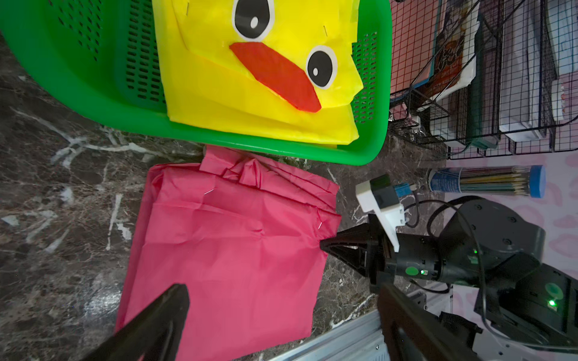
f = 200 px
> Find which of point (385,310) and point (46,229) lies farther from the camera.
Point (46,229)
> Estimate the distance that separates point (420,81) and point (46,229).
Approximately 0.559 metres
> Point (385,310) from point (287,34), distance?
Approximately 0.266 metres
> Find the distance between point (115,250) and the camera.
Approximately 0.212 metres
> Hey, which is nearer the camera, point (287,34) or point (464,47)?
Point (287,34)
